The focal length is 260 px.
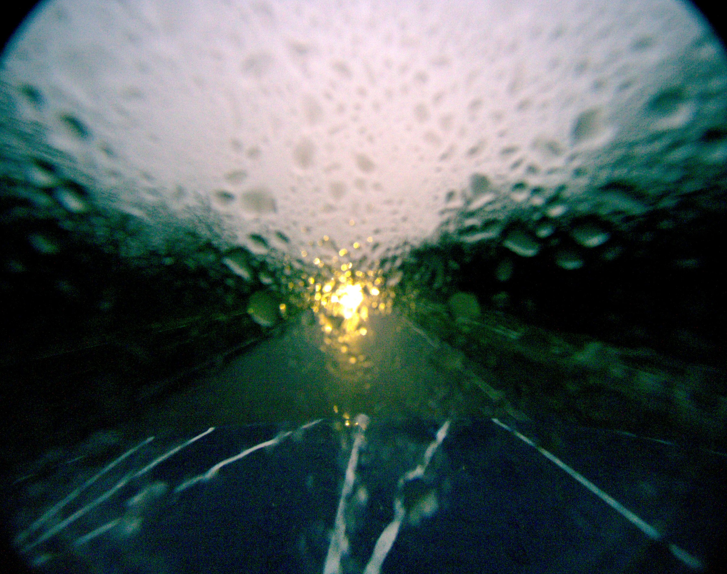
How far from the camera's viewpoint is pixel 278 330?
1021 cm

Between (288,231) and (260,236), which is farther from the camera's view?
(288,231)

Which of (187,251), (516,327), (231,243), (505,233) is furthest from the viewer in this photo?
(231,243)

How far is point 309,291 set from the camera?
59618 millimetres

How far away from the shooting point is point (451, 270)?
2648 cm

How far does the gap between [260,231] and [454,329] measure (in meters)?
36.2

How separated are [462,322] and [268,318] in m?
8.90

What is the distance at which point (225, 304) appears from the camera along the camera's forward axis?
22030 millimetres

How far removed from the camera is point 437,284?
3088cm

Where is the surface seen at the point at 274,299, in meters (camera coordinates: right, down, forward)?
(-11.74, 1.21, 33.12)

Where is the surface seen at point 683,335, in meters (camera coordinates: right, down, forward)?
(8.63, 1.23, 6.92)

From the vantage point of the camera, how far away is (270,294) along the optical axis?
32.3 meters

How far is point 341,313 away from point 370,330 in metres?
6.18

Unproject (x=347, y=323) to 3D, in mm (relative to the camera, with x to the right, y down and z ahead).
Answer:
(-792, 1508, 11360)

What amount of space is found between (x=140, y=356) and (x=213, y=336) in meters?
2.73

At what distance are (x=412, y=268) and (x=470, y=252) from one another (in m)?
20.6

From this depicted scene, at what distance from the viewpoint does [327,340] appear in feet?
26.5

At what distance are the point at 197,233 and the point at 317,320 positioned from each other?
17291 mm

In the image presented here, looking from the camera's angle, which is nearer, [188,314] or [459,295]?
[188,314]

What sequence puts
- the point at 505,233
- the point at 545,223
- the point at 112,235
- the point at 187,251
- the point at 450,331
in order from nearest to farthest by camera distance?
the point at 450,331 → the point at 545,223 → the point at 505,233 → the point at 187,251 → the point at 112,235

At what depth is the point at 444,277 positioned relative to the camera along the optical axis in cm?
2620

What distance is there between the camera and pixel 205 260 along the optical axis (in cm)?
2294

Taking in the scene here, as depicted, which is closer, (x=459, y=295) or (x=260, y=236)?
(x=459, y=295)
